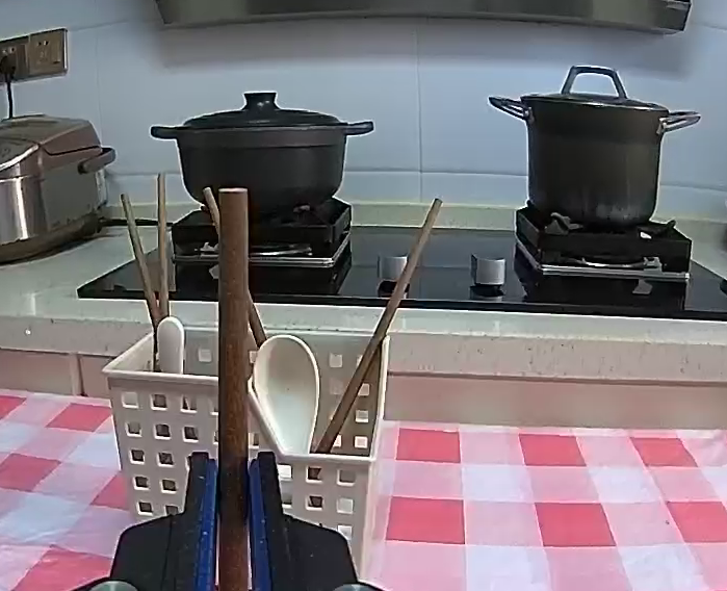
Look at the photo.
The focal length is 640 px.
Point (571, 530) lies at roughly forty-three centimetres from the camera.
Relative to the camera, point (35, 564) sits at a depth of thirty-six centimetres.
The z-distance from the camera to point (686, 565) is thirty-eight centimetres.
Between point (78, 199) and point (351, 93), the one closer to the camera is point (78, 199).
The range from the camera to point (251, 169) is seventy-eight centimetres.
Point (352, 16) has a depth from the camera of one hundred seven centimetres.
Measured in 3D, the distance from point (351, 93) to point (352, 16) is fourteen centimetres.
